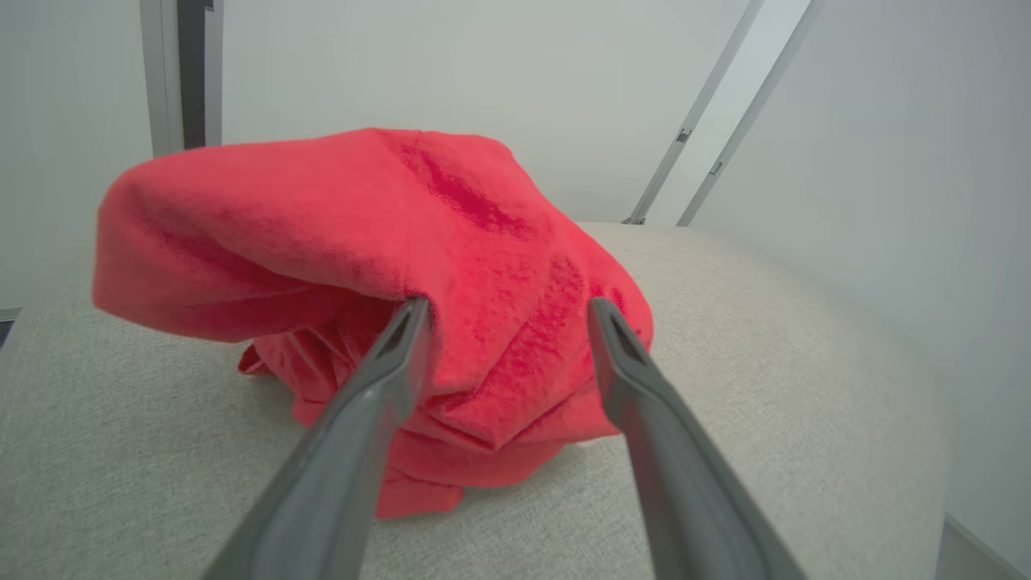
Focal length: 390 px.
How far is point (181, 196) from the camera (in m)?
0.089
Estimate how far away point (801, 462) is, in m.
0.280
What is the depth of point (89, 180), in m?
0.435
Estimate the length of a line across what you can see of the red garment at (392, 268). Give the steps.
True span ≈ 14.0 cm
Edge pixels: (294, 401), (490, 139)
Apparent span = sqrt((490 - 294)^2 + (401 - 139)^2) = 327 px
